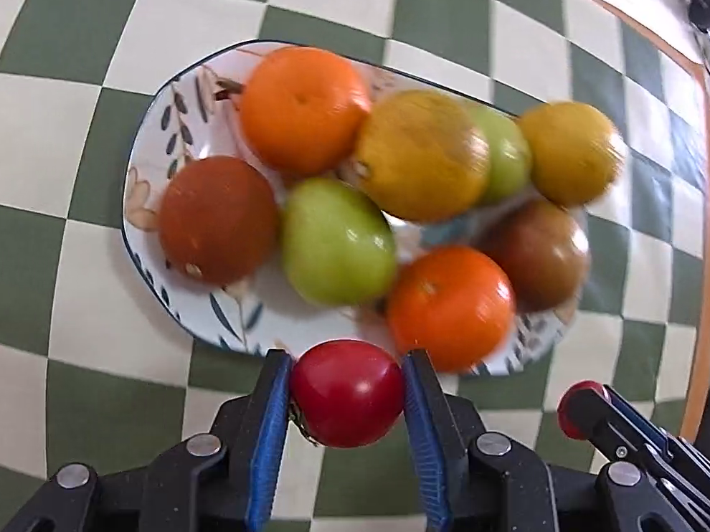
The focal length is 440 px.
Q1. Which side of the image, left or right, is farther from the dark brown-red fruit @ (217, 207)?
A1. right

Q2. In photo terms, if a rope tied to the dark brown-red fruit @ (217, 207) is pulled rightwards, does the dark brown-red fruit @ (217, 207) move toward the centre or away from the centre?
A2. toward the centre

